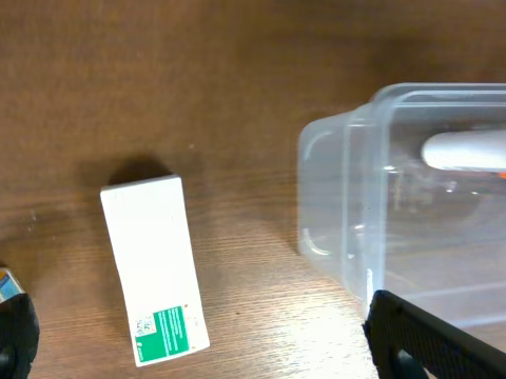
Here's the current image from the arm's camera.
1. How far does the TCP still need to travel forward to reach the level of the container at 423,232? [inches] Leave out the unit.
7.2
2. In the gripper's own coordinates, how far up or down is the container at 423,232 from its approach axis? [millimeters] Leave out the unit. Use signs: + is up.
-92
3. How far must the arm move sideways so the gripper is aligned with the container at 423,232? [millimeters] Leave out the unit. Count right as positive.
+192
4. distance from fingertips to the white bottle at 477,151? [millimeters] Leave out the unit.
248
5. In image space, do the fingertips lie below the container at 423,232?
yes
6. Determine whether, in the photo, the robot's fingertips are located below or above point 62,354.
above
